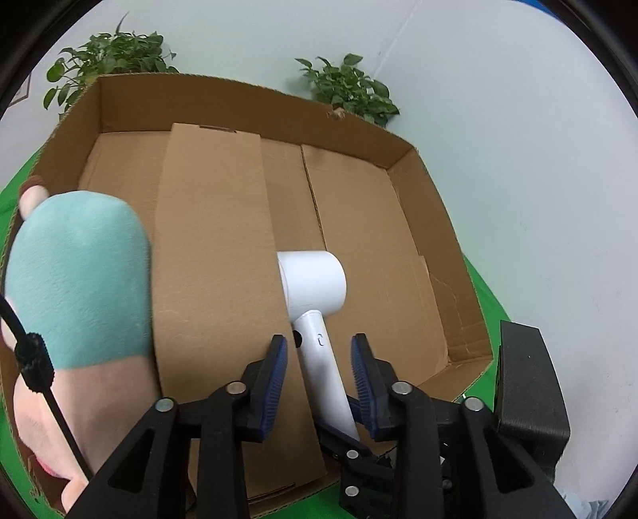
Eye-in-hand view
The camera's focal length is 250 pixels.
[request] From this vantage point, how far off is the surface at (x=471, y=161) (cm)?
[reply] Approximately 61.0 centimeters
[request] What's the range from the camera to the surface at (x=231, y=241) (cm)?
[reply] Approximately 13.8 centimeters
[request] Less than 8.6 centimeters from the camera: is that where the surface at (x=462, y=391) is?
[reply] Nope
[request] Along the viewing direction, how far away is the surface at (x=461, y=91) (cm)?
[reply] Approximately 56.5 centimeters
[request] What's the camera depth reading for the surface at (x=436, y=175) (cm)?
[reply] Approximately 73.3 centimeters
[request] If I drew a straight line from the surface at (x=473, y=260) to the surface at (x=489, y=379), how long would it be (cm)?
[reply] Approximately 42.6 centimeters
